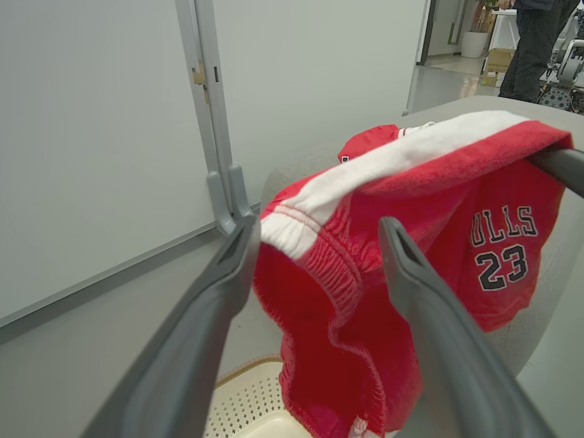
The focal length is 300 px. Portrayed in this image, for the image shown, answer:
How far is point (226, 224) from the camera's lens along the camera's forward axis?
2.918 ft

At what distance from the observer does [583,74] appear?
1.964 metres

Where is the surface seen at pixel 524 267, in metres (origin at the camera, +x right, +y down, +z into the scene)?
(0.153, 0.032, 0.185)

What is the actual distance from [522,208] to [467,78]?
3.929 metres

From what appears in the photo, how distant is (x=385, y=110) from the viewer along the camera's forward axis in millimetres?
1263

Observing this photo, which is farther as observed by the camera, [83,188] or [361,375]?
[83,188]

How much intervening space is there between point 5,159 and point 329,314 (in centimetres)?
67.8

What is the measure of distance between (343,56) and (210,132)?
0.529m

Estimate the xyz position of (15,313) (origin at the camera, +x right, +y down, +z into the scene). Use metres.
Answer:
(-0.595, 0.204, 0.658)

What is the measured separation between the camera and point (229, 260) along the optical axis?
87 millimetres

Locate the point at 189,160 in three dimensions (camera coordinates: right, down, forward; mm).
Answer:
(-261, -149, 777)

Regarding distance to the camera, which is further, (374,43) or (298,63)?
(374,43)

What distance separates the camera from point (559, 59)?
2056mm

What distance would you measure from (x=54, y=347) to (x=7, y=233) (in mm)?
269

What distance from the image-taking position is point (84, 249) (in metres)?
0.699

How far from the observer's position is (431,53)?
374.1 centimetres

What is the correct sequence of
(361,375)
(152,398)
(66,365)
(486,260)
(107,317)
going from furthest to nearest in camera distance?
(107,317)
(66,365)
(486,260)
(361,375)
(152,398)

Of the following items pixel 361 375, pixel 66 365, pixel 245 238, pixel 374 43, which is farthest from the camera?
pixel 374 43

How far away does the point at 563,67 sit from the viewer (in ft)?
6.089

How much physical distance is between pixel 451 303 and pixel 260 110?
855 mm

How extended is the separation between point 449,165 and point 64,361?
0.820m

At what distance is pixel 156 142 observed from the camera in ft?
2.312

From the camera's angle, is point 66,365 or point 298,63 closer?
point 66,365
